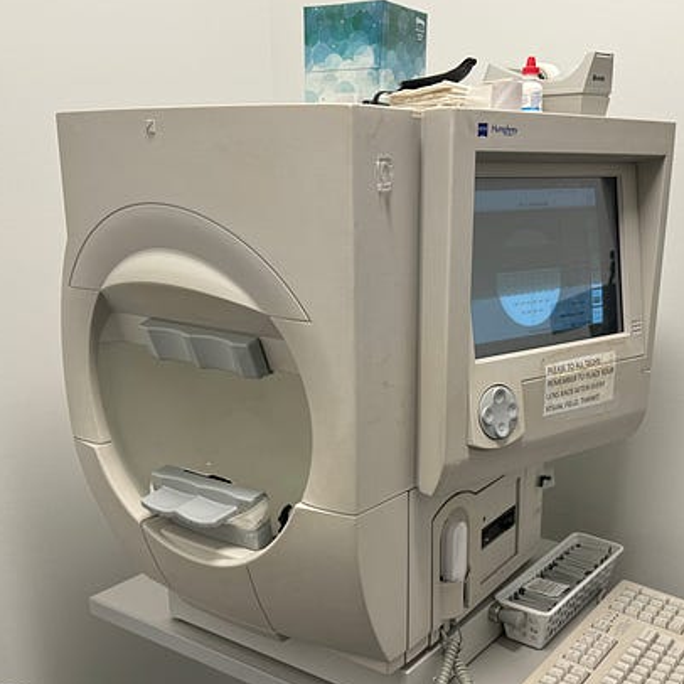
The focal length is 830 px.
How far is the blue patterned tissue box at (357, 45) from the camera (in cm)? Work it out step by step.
Edges: (303, 50), (426, 50)
True span ≈ 15.0 cm
Apparent span = 426 − 303 = 123 px
Depth = focal length × true span ÷ apparent span = 830 × 15.0 ÷ 123 = 101.2 cm
